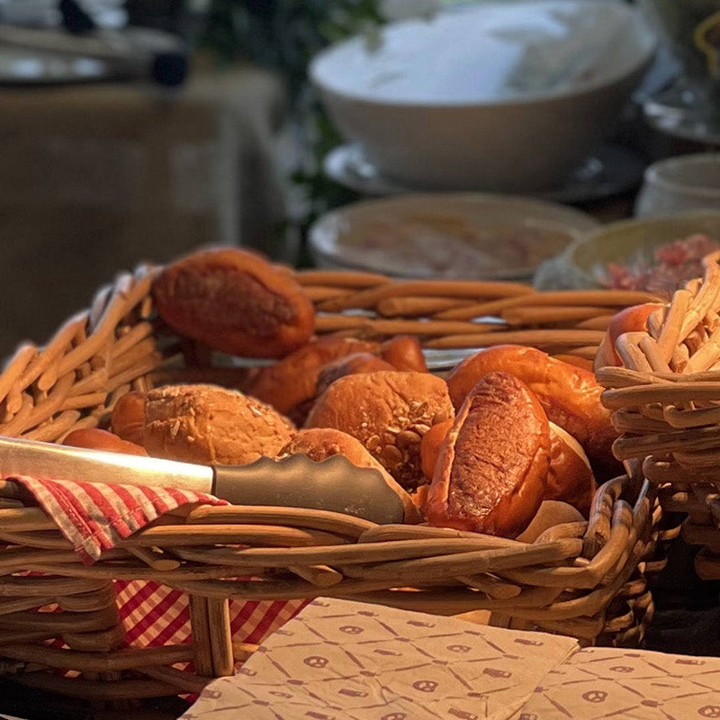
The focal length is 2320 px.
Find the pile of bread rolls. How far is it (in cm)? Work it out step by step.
Pixel: (368, 404)
Endpoints: (119, 400), (612, 466)
Size in the image = √((612 − 119)² + (466 − 400)²) = 497 px
Physical size ≈ 24.6 cm
Depth = focal length × physical size / size in the image = 2320 × 24.6 / 497 = 114.8 cm
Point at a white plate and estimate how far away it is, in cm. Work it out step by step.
Pixel: (579, 185)
Endpoints: (323, 171), (637, 178)
Size in the image = √((637 − 323)² + (178 − 171)²) = 314 px
Physical size ≈ 30.0 cm
Depth = focal length × physical size / size in the image = 2320 × 30.0 / 314 = 221.7 cm
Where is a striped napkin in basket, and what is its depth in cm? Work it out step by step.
Pixel: (145, 598)
Endpoints: (21, 477), (259, 643)
Size in the image = √((259 − 21)² + (643 − 477)²) = 290 px
Physical size ≈ 12.3 cm
Depth = focal length × physical size / size in the image = 2320 × 12.3 / 290 = 98.4 cm
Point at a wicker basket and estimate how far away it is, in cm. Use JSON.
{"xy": [50, 599], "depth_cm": 101.4}
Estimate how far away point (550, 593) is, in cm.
96.6
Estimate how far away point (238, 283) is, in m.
1.30
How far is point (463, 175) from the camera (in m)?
2.11
